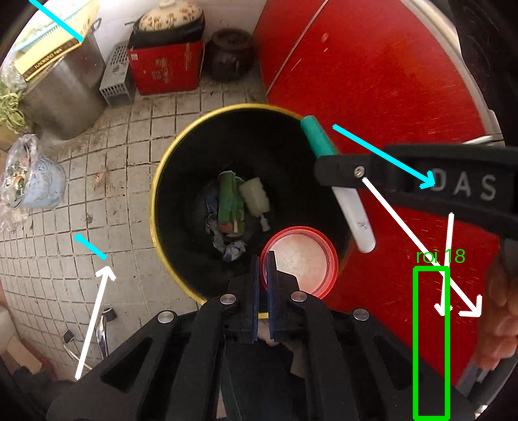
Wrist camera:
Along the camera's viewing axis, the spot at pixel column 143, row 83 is 22.4 inches out.
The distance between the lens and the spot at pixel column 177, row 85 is 25.6 inches.
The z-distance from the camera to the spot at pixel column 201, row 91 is 28.4 inches.
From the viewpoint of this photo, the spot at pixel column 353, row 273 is 15.6 inches away.
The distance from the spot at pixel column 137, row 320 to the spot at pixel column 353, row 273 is 30.3 inches.
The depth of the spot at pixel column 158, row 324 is 2.5 inches.
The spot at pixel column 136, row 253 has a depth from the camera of 24.6 inches.
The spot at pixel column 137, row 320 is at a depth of 23.2 inches.
